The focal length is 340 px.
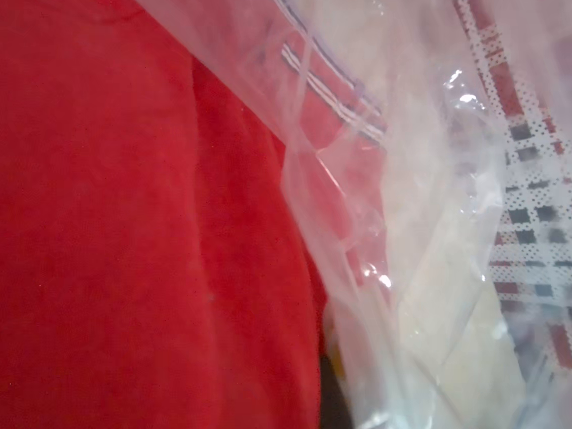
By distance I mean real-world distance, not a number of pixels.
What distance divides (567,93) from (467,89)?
10.9cm

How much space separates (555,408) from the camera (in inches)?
20.24

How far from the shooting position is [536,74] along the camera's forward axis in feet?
1.356

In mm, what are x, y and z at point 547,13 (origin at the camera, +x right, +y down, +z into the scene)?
(310, -223, 382)

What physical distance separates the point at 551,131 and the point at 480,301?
8.75 inches

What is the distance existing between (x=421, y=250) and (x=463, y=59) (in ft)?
0.875

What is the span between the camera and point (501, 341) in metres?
0.469

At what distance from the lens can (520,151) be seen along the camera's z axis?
1.496 feet

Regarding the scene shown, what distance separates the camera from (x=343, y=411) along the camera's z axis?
0.076m

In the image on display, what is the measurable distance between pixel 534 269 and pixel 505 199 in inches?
4.09

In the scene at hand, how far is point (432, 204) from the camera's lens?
390mm

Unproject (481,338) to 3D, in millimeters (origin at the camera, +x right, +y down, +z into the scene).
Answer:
(244, 142, 440)

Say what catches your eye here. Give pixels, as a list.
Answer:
- folded red cloth trousers (7,196)

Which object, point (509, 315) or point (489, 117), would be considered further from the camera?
point (509, 315)

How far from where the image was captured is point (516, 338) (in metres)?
0.504

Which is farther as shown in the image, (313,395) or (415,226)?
(415,226)

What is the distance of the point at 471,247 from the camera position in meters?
0.440

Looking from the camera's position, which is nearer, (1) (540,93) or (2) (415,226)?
(2) (415,226)
